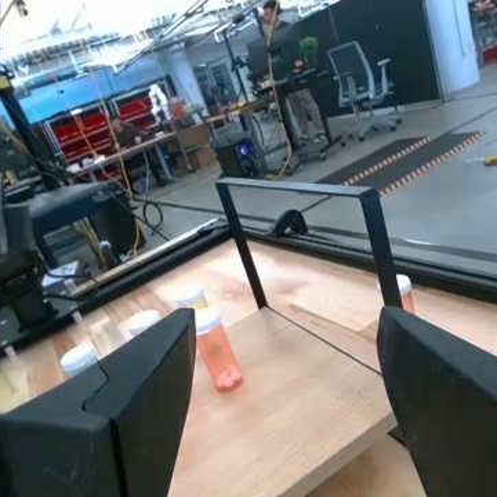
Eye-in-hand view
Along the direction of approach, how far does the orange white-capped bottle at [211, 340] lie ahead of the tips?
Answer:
Approximately 20.3 cm.
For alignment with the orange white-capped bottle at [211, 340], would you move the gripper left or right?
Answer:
Left.
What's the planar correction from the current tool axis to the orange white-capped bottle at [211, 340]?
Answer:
Left: 3.7 cm / down: 13.1 cm.
